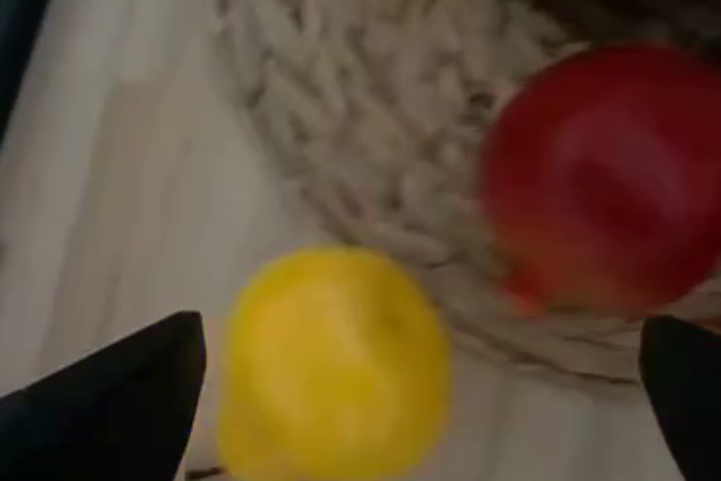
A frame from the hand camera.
gripper approach offset of the yellow lemon: 6 centimetres
gripper line-up move for the yellow lemon: 2 centimetres left / 4 centimetres down
